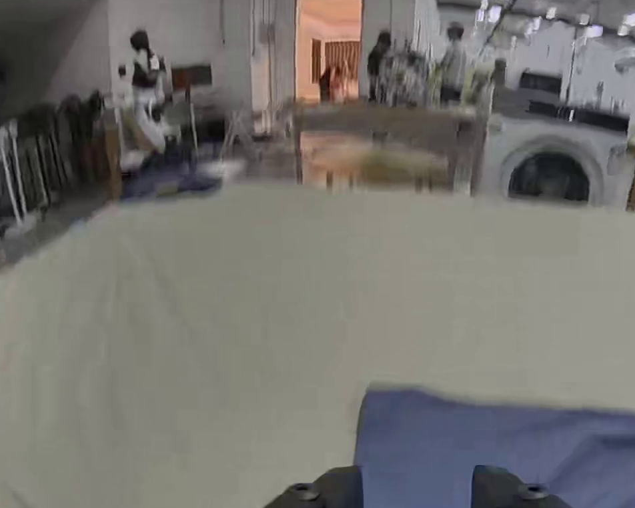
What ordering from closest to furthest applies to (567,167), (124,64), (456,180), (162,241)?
(162,241) < (567,167) < (456,180) < (124,64)

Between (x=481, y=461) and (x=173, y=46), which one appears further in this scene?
(x=173, y=46)

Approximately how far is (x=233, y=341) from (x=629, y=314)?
21.88 inches

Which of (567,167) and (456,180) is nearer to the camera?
(567,167)

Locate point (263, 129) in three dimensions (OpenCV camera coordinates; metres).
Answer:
(-0.929, -2.003, 5.987)

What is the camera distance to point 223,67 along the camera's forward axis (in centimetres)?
567.6

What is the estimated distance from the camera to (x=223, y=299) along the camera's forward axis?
53.0 centimetres

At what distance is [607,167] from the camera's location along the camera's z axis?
1177mm

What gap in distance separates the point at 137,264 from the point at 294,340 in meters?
0.37

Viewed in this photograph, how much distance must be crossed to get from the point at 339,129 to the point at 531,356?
1.42m

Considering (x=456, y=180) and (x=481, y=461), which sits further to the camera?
(x=456, y=180)

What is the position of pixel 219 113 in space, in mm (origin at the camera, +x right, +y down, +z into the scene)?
(-1527, -2105, 5470)

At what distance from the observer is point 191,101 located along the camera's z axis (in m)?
5.05

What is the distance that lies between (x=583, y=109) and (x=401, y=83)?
2.510ft

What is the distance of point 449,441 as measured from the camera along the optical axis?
292 millimetres

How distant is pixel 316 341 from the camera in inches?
17.21

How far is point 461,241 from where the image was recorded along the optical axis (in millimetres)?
678

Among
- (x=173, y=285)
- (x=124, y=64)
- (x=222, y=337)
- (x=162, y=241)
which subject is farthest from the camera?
(x=124, y=64)

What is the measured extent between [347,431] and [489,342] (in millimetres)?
210

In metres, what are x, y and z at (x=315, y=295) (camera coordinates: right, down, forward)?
(-0.003, 0.057, 0.528)

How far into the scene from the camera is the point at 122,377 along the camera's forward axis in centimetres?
39.6

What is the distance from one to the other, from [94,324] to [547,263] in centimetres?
73.6

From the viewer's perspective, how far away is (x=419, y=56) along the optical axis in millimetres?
1508
